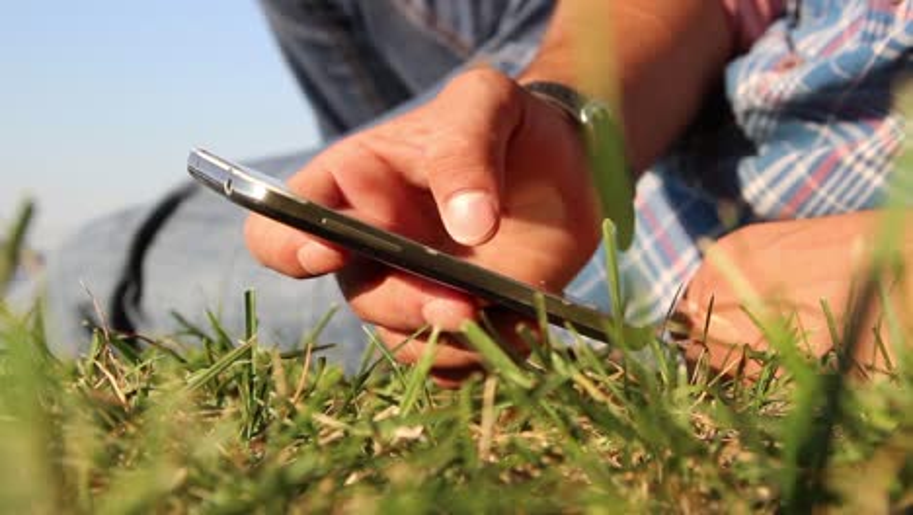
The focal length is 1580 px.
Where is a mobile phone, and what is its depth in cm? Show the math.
Position in the image: (387, 246)
Opposite edges: (188, 164), (609, 332)
Apparent size = √((609 − 188)² + (332 − 164)²) = 453 px
True size ≈ 13.6 cm
Depth = focal length × true size ÷ apparent size = 1580 × 13.6 ÷ 453 = 47.4 cm
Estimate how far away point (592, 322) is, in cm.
47.5
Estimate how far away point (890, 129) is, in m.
0.714
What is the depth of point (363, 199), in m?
0.579
